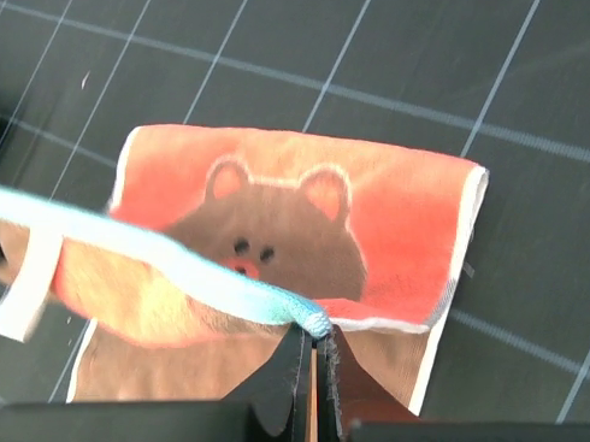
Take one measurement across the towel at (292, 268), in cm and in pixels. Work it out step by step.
Real span: about 23.8 cm
Endpoints: (6, 258), (459, 275)
Apparent span = sqrt((459 - 6)^2 + (275 - 258)^2) = 453 px
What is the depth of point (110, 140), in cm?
39.5
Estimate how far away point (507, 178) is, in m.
0.267
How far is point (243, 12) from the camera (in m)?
0.368
